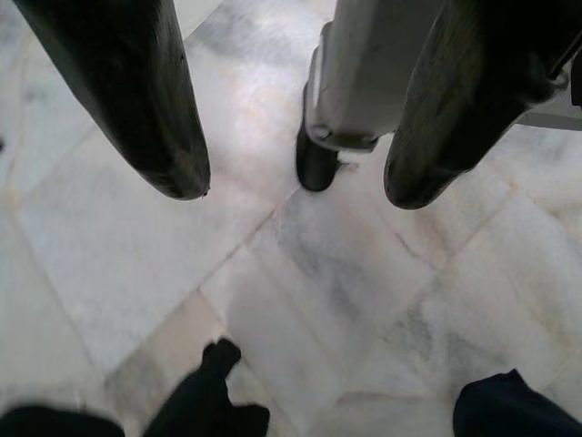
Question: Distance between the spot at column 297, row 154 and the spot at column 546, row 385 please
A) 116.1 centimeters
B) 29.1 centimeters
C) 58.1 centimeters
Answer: C

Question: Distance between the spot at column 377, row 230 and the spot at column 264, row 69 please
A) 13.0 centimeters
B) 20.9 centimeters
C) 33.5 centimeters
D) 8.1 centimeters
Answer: C

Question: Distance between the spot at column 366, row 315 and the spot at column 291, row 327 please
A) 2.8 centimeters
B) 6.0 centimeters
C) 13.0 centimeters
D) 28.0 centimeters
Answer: C

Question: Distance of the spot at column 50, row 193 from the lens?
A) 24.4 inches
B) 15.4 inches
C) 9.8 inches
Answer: A

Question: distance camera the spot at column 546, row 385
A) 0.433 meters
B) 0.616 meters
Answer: B

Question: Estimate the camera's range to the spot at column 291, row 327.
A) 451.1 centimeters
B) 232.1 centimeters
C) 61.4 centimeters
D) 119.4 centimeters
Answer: C

